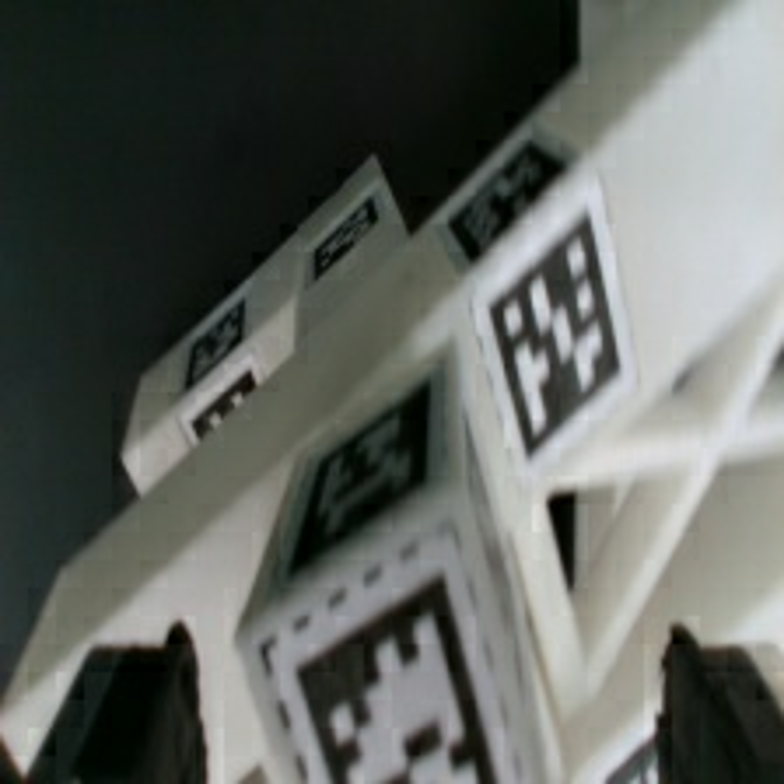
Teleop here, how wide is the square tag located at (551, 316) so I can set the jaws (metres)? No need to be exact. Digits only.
0.03
